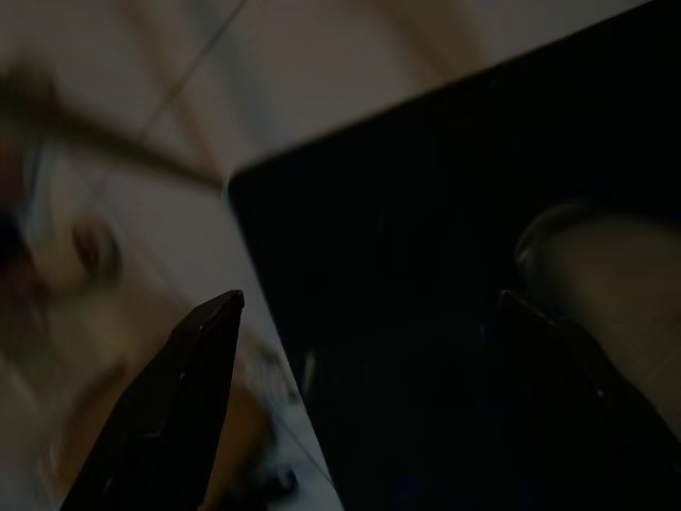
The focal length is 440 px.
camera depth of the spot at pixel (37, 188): 94 cm
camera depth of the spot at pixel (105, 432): 7 cm
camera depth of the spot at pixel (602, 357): 8 cm
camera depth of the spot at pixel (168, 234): 88 cm
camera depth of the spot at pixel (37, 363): 93 cm
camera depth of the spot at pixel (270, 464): 79 cm
